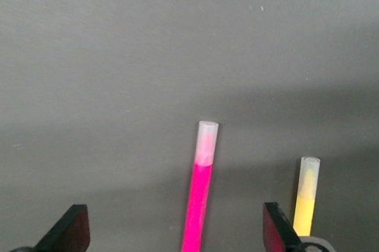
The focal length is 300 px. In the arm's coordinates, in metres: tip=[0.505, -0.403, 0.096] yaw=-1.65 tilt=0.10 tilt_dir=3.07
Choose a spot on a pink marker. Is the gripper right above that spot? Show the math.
Pink marker: pixel (200, 204)
Where the gripper would land: (183, 158)
Gap right in the picture ≈ 0.014 m
Gap up in the picture ≈ -0.040 m
Picture right, in the arm's axes = (cos(yaw), sin(yaw)) = (cos(-1.65), sin(-1.65)) = (-0.079, -0.997)
Picture up, in the arm's axes = (-sin(yaw), cos(yaw)) = (0.997, -0.079)
Move = gap right × picture right + gap up × picture up = 0.014 × (-0.079, -0.997) + (-0.040) × (0.997, -0.079) = (-0.041, -0.011) m
Goal = tip + move = (0.505, -0.403) + (-0.041, -0.011) = (0.464, -0.414) m
Length of the move = √((-0.041)² + (-0.011)²) = 0.042 m
Lined up (within 0.02 m)? 0.042 ≥ 0.02, so no
